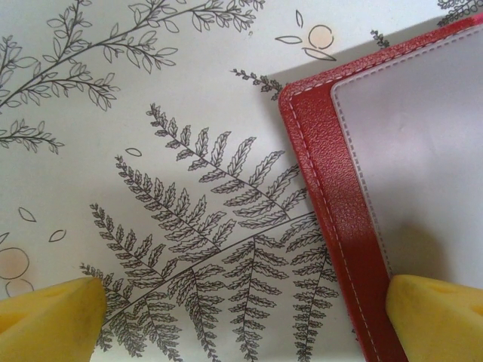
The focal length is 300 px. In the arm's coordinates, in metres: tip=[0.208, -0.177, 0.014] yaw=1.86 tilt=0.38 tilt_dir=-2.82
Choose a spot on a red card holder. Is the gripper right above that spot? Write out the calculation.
Red card holder: pixel (312, 115)
Where the gripper would land: (249, 284)
Error right in the image ≈ 0.020 m
Error up in the image ≈ 0.053 m
Image right, in the arm's axes = (cos(yaw), sin(yaw)) = (cos(1.86), sin(1.86)) = (-0.285, 0.958)
Image up, in the arm's axes = (-sin(yaw), cos(yaw)) = (-0.958, -0.285)
Move = error right × image right + error up × image up = 0.020 × (-0.285, 0.958) + 0.053 × (-0.958, -0.285) = (-0.056, 0.004) m
Target = tip + move = (0.208, -0.177) + (-0.056, 0.004) = (0.152, -0.173) m
Length of the move = √((-0.056)² + 0.004²) = 0.056 m
Lined up (within 0.02 m)? 0.056 ≥ 0.02, so no
